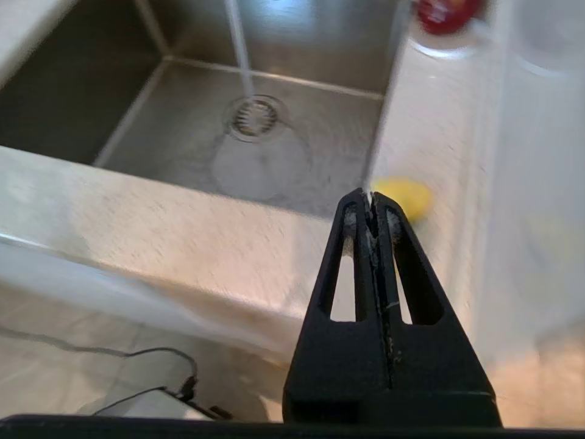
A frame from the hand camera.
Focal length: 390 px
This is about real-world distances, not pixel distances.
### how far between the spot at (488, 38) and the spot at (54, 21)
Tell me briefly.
Best guess: 0.630 meters.

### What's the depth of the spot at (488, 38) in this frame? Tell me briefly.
Roughly 0.490 meters.

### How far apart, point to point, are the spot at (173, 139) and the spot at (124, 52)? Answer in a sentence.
My estimate is 0.172 meters.

